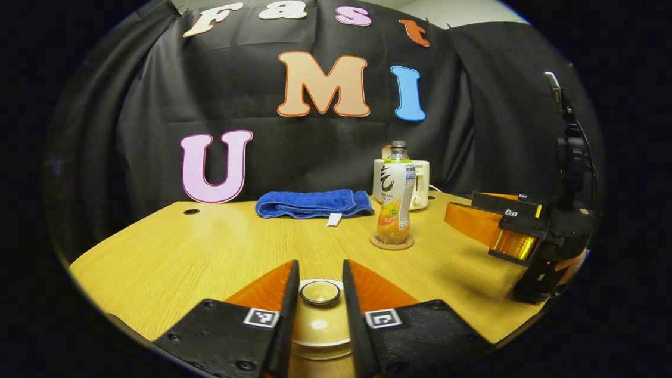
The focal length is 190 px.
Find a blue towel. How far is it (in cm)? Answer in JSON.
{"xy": [302, 205], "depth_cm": 50.1}
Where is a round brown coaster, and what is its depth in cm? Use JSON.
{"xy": [408, 241], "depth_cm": 29.0}
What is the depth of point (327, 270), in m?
0.230
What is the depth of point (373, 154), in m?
0.695
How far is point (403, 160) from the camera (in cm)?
27.5
